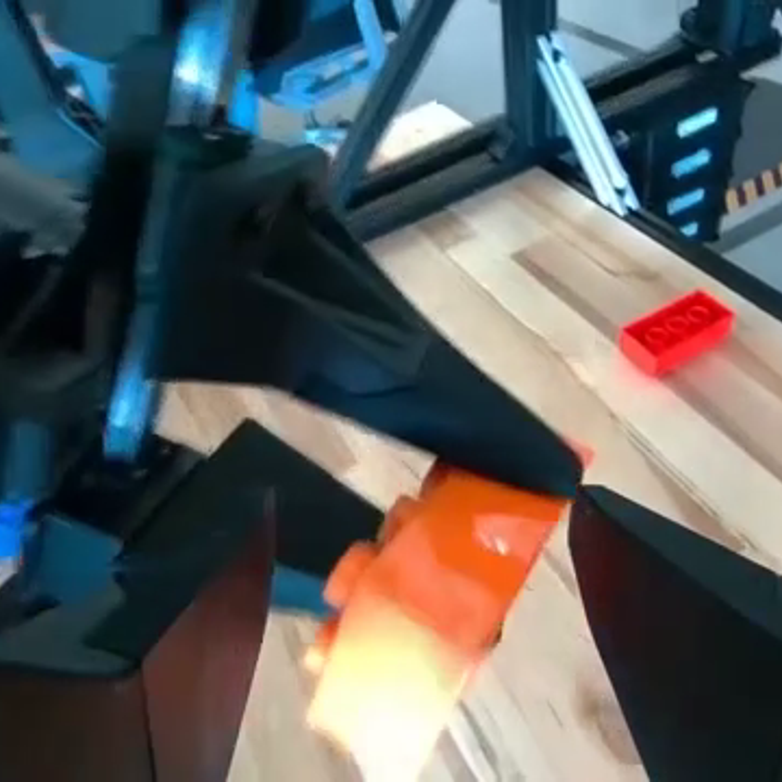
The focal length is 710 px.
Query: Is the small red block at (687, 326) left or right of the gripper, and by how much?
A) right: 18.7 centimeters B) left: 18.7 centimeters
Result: A
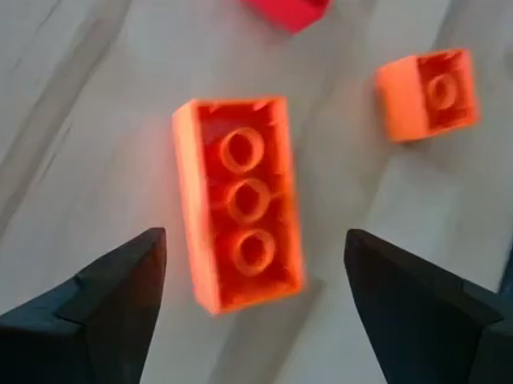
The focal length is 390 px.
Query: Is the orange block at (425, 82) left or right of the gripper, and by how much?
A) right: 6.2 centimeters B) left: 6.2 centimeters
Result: A
